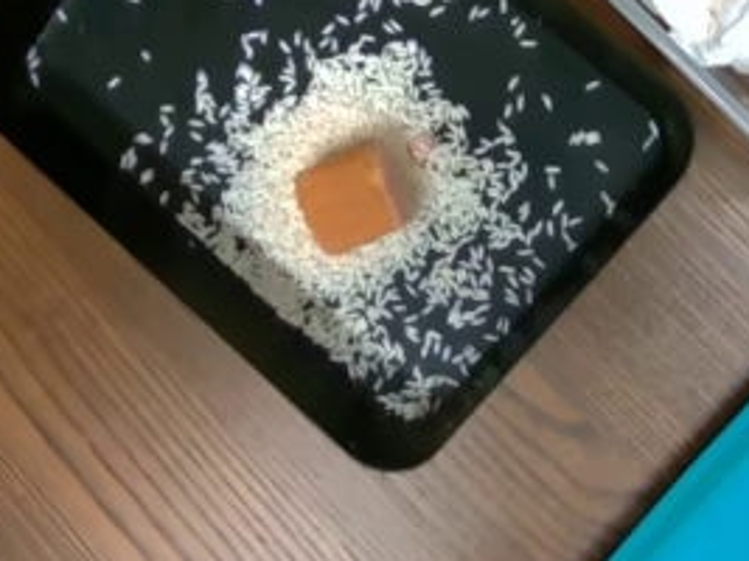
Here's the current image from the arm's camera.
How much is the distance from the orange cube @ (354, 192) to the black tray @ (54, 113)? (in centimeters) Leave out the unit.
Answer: 15.7
